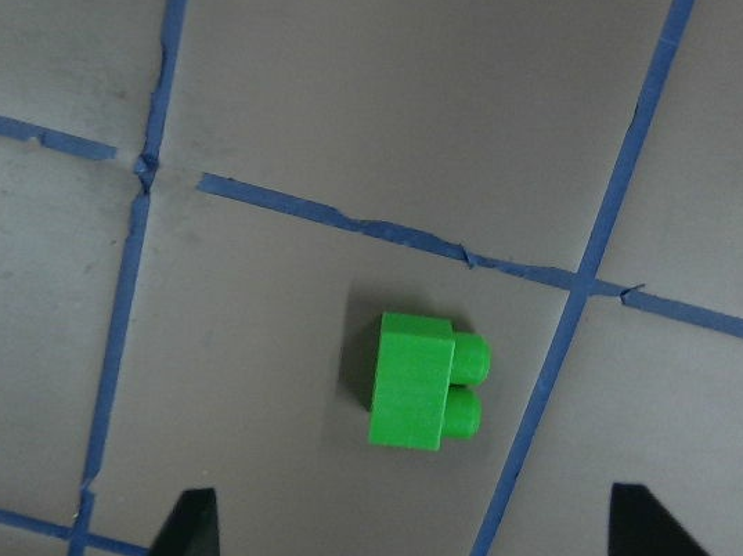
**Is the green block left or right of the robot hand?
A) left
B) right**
B

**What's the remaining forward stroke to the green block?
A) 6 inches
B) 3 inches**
A

